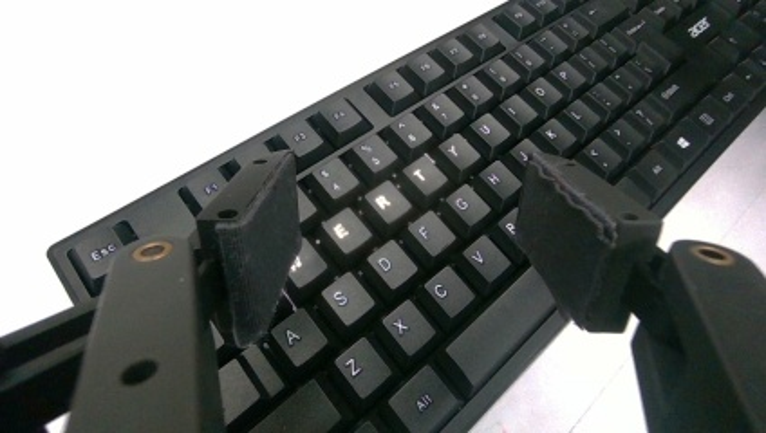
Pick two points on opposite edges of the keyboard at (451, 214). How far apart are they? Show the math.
Physical span: about 13.0 cm
Edges: (374, 72), (531, 359)
Span in pixels = sqrt((531 - 374)^2 + (359 - 72)^2) = 327 px
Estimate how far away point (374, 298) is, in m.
0.130
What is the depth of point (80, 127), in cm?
16.2
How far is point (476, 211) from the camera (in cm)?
14.6
